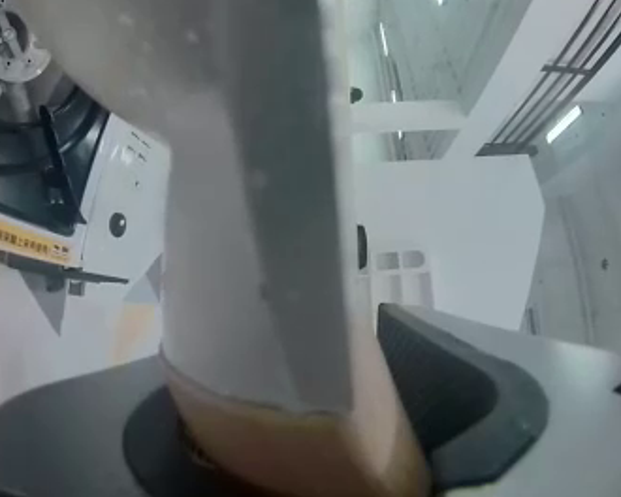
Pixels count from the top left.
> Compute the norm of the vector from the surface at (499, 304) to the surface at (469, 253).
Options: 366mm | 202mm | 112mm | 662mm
662mm
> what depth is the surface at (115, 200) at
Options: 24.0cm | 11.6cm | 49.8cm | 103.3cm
24.0cm
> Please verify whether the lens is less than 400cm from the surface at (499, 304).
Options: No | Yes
Yes
